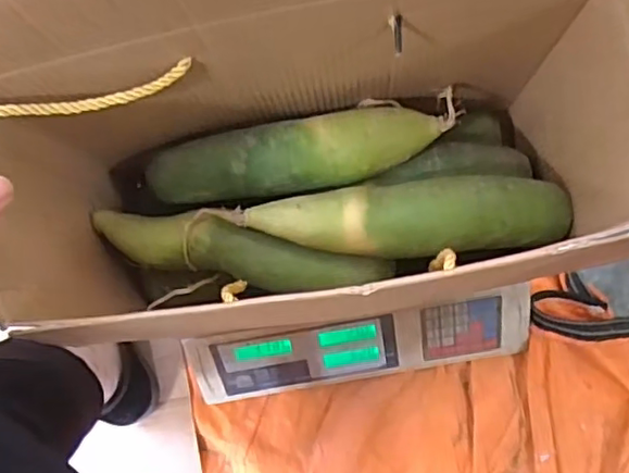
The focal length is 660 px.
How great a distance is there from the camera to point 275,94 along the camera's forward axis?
46.1cm

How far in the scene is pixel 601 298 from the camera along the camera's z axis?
66.5cm

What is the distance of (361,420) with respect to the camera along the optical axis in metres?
0.663

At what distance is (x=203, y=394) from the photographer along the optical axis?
0.665 meters

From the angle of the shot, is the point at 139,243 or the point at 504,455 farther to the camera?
the point at 504,455

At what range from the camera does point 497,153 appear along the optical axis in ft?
1.657

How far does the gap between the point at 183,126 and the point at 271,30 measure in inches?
5.74

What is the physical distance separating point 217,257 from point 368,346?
22.0cm

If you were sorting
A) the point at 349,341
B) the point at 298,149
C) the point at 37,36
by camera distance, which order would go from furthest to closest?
the point at 349,341 → the point at 298,149 → the point at 37,36

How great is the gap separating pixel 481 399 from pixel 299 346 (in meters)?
0.198

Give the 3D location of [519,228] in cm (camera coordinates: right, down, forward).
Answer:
(14.5, -0.5, 46.3)

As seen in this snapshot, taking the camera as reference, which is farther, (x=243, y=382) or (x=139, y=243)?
(x=243, y=382)

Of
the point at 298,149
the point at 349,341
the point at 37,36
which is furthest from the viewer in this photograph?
the point at 349,341

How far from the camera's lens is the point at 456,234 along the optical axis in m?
0.451

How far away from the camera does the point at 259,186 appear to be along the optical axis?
0.475 m

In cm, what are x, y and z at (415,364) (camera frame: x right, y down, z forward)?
(10.4, 13.2, 67.1)

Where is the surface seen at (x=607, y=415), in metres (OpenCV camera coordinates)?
(0.294, 0.179, 0.648)

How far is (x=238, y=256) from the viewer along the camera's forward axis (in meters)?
0.488

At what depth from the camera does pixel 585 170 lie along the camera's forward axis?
1.539 feet

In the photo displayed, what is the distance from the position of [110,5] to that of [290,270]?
0.742 ft

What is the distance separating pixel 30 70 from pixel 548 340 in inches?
20.28

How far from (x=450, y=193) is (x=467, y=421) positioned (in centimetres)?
31.4

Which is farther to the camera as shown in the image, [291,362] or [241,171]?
[291,362]
